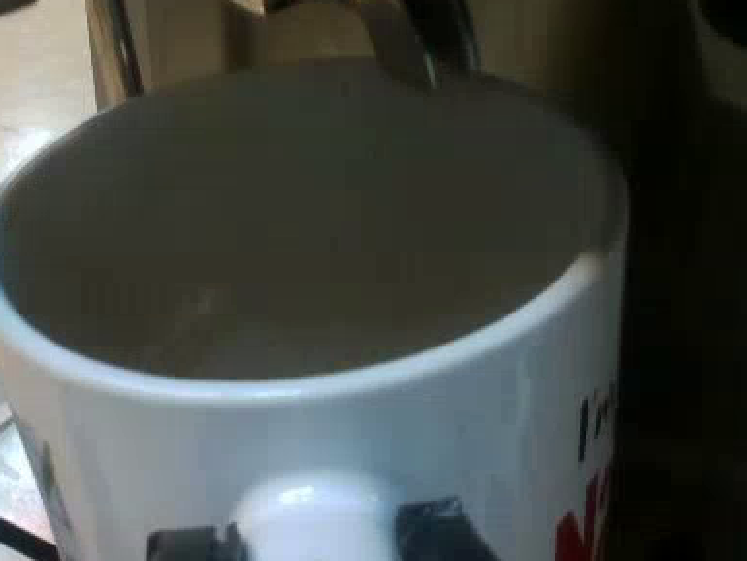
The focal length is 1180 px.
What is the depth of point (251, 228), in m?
0.19
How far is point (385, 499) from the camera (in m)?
0.12
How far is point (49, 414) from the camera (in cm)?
13.4
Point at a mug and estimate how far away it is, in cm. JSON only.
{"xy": [295, 299], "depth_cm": 19.2}
